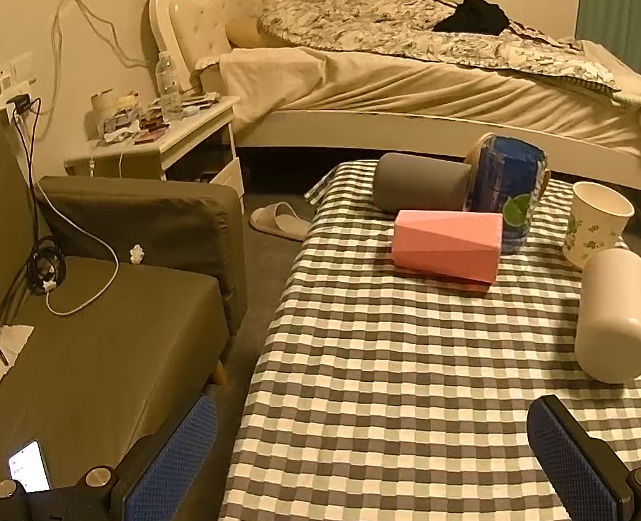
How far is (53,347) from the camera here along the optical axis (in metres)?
0.570

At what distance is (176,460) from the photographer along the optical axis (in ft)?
0.272

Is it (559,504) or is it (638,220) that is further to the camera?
(638,220)

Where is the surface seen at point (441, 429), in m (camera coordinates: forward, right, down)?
(0.225, 0.078, 0.112)

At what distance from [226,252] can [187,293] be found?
10.7cm

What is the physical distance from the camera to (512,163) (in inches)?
12.27

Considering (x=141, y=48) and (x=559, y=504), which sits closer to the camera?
(x=559, y=504)

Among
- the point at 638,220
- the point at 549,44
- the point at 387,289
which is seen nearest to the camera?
the point at 387,289

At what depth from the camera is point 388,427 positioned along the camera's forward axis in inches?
9.05

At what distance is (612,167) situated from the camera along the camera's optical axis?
1.077m

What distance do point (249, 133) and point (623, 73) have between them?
5.255ft

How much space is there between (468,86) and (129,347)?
3.966ft

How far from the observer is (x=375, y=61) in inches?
46.09

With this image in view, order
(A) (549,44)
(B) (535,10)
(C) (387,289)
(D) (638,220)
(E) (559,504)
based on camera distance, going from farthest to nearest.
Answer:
(B) (535,10), (A) (549,44), (D) (638,220), (C) (387,289), (E) (559,504)

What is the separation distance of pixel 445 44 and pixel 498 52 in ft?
0.621

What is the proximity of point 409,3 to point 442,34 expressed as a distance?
0.544m

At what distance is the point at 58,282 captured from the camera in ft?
2.334

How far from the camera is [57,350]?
565 millimetres

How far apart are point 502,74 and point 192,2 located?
3.990 feet

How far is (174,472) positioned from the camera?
0.081 m

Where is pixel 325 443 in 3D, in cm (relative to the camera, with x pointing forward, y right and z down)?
(22.4, 0.1, 11.6)

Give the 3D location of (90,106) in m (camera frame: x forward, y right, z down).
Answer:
(1.003, -0.762, -0.506)

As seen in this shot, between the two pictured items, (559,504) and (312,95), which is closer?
(559,504)
